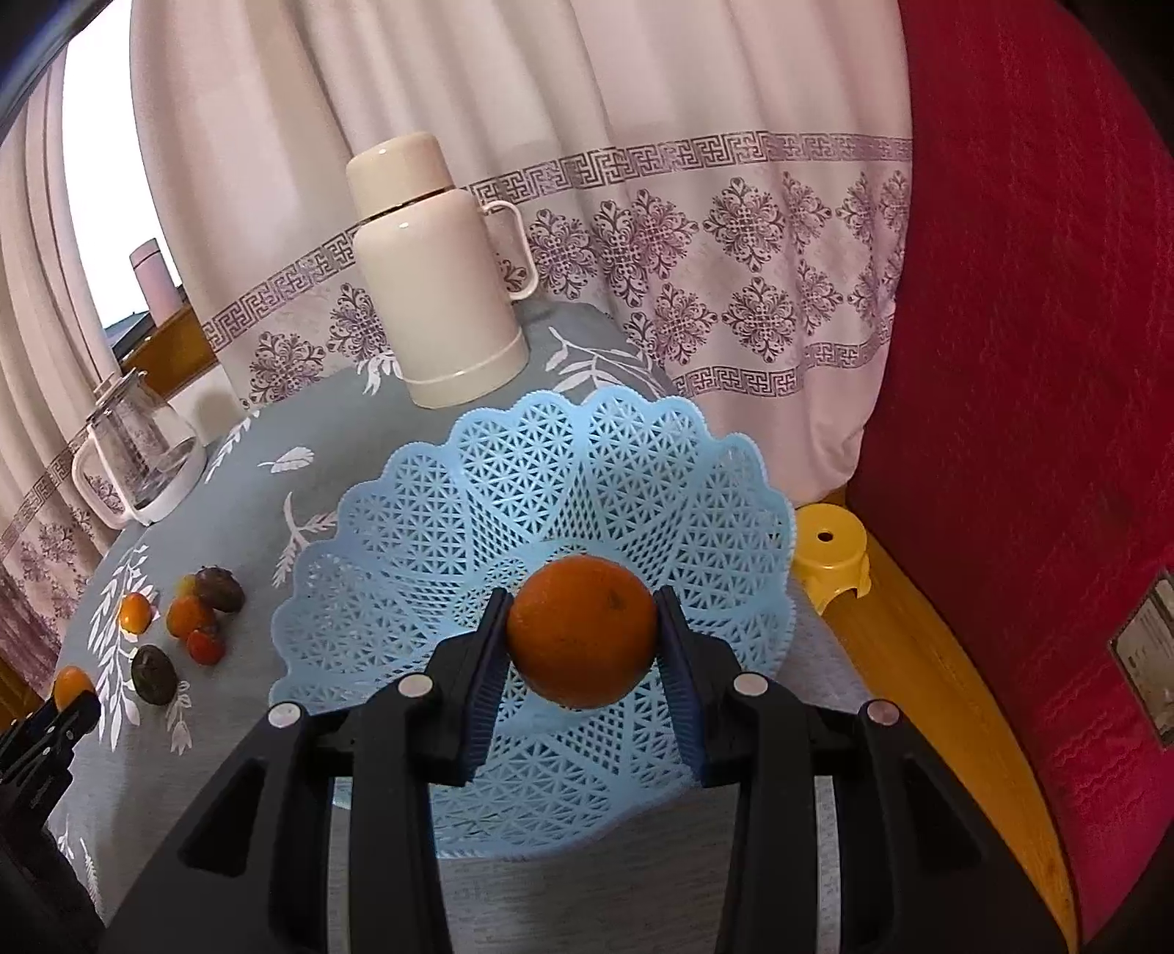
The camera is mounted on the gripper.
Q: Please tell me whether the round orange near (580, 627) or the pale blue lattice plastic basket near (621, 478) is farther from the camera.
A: The pale blue lattice plastic basket
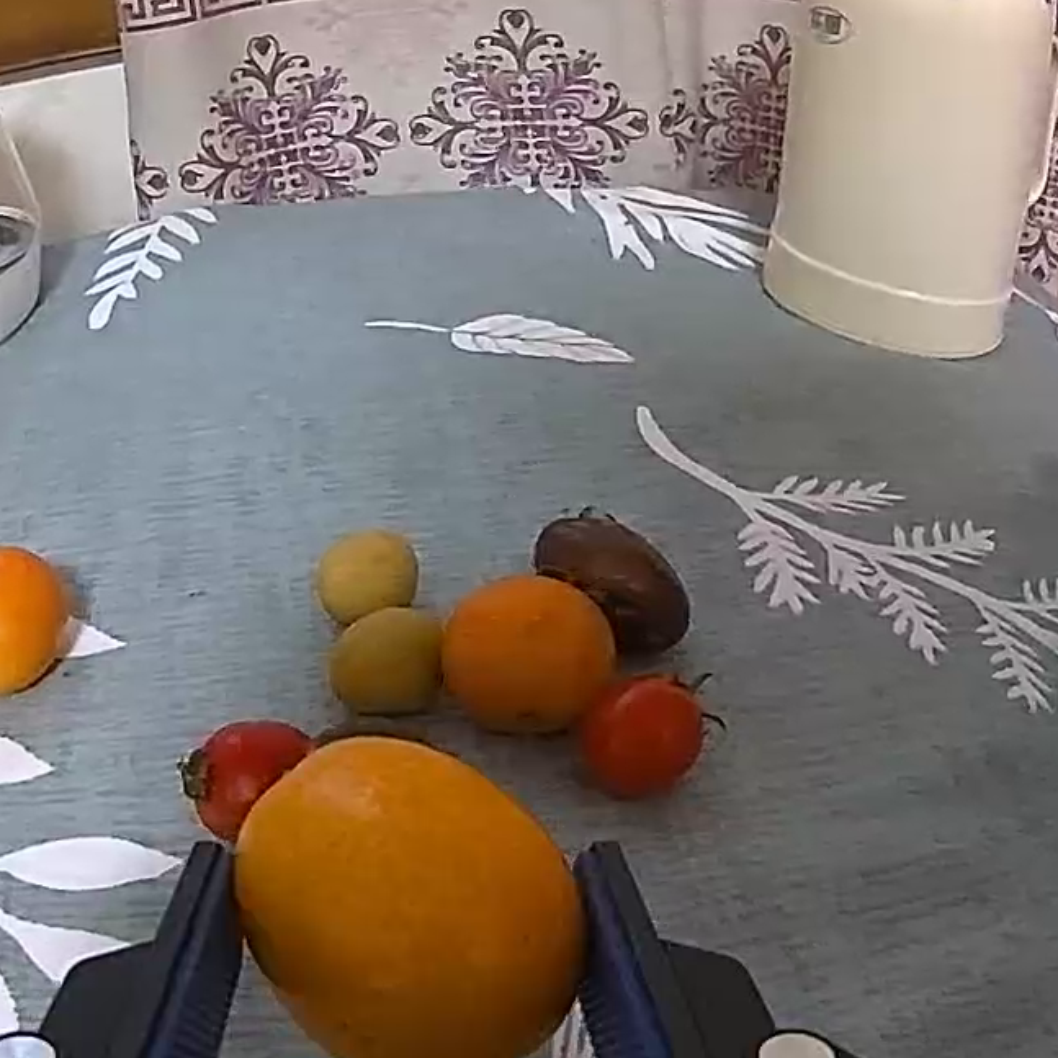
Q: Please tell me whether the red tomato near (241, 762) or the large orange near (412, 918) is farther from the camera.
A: The red tomato
